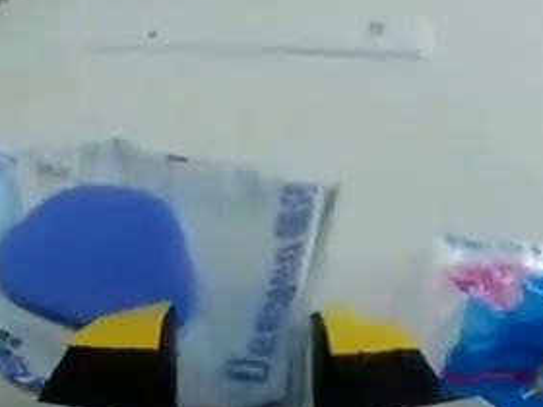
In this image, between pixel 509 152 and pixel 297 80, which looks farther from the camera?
pixel 297 80

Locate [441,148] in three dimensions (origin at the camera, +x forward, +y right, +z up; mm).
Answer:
(198, 88, 26)

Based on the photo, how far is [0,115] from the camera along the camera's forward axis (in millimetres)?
296

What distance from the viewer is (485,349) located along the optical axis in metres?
0.098

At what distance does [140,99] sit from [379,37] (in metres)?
0.178

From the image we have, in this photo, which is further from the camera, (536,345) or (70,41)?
(70,41)

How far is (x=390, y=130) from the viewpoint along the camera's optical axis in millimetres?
213

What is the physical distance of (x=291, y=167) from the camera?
0.680ft

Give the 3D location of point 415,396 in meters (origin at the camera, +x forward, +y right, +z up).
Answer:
(0.073, 0.029, -0.040)

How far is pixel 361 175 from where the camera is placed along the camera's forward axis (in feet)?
0.645

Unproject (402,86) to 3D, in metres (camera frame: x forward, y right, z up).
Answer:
(0.235, 0.081, 0.069)

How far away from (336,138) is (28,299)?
0.571 feet

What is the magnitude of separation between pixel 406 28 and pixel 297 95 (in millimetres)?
114

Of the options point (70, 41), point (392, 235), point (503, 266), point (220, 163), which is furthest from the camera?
point (70, 41)

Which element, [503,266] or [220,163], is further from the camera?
[220,163]

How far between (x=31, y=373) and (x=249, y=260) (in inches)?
4.19

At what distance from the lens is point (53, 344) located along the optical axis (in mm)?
153

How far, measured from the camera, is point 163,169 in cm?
19.9

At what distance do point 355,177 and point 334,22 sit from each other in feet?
0.548

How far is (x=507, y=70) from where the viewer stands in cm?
22.9

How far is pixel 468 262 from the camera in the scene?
0.156m

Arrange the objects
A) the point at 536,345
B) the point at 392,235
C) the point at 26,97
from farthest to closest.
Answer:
1. the point at 26,97
2. the point at 392,235
3. the point at 536,345

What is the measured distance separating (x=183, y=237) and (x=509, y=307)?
5.04 inches
